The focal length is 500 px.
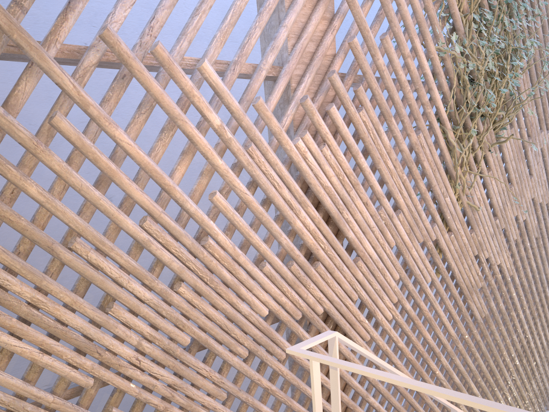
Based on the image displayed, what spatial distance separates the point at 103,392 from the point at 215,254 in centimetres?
183

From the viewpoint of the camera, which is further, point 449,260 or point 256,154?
point 449,260

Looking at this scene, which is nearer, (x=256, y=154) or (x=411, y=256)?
(x=256, y=154)

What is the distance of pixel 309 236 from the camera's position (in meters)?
1.80

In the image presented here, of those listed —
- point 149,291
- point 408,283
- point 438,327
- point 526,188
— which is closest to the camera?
point 149,291

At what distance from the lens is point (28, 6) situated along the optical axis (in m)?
1.27

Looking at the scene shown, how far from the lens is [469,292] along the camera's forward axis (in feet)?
9.19

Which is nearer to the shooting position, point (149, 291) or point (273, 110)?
point (149, 291)

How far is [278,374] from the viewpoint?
1.76 metres

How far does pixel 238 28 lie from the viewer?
3.57 metres

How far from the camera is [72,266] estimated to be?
120 centimetres

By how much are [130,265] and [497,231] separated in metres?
2.35

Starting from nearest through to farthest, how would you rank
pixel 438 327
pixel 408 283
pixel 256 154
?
1. pixel 256 154
2. pixel 408 283
3. pixel 438 327

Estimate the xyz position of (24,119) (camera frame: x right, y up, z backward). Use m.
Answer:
(-1.21, 0.38, -2.74)

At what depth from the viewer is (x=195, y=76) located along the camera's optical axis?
1.58 m

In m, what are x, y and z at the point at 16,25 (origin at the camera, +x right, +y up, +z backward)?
(-0.51, 0.33, -1.18)

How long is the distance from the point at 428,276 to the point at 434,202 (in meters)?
0.36

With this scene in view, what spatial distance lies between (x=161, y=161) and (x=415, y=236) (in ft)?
5.19

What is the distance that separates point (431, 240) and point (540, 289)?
176cm

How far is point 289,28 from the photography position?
1.85m

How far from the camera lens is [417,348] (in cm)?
240

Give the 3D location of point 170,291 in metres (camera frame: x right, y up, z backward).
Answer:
(-0.29, -0.22, -1.39)

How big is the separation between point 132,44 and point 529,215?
252 cm
